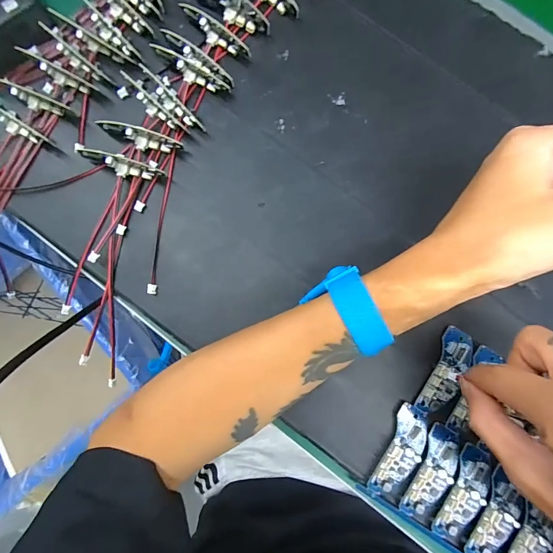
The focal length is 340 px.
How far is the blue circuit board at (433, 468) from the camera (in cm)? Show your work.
Edge pixels: (453, 430), (415, 520)
Actual span ≈ 6.8 cm
Span in the image = √((453 − 415)² + (520 − 430)²) = 98 px
Depth = focal length × actual span ÷ span in the image = 340 × 6.8 ÷ 98 = 23.6 cm
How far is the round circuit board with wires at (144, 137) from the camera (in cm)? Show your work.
Edge pixels: (96, 121), (181, 149)
Actual span ≈ 6.7 cm
Span in the image = √((181 − 96)² + (149 − 121)²) = 89 px
Depth = focal length × actual span ÷ span in the image = 340 × 6.7 ÷ 89 = 25.6 cm
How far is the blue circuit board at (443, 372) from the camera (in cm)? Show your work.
Edge pixels: (462, 331), (426, 416)
Actual span ≈ 6.7 cm
Span in the image = √((462 − 426)² + (416 − 331)²) = 92 px
Depth = focal length × actual span ÷ span in the image = 340 × 6.7 ÷ 92 = 24.8 cm
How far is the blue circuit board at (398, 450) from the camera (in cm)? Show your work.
Edge pixels: (420, 411), (382, 498)
Actual span ≈ 6.7 cm
Span in the image = √((420 − 382)² + (498 − 411)²) = 95 px
Depth = focal length × actual span ÷ span in the image = 340 × 6.7 ÷ 95 = 24.0 cm
